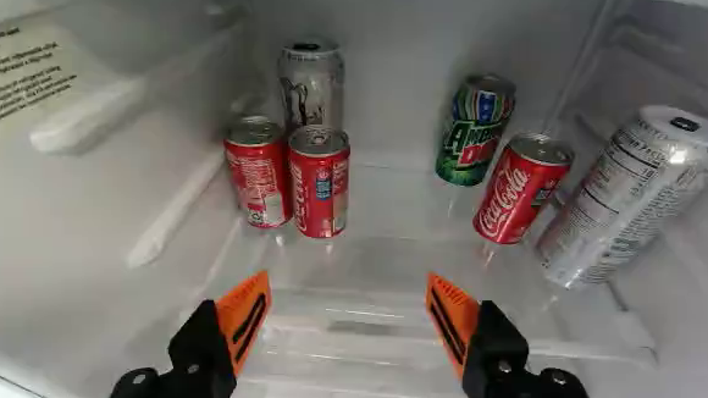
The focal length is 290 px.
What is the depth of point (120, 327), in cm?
18.2
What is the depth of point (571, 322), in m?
0.270
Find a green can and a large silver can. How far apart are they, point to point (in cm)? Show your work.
Green can: at (475, 134), depth ≈ 32.8 cm
Large silver can: at (630, 199), depth ≈ 20.3 cm
Gap across the image ≈ 10.3 cm
Depth gap = 32.8 − 20.3 = 12.5 cm
Straight-line distance = √(gap across the image² + depth gap²) = √(10.3² + 12.5²) = 16.2 cm
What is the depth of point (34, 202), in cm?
12.6
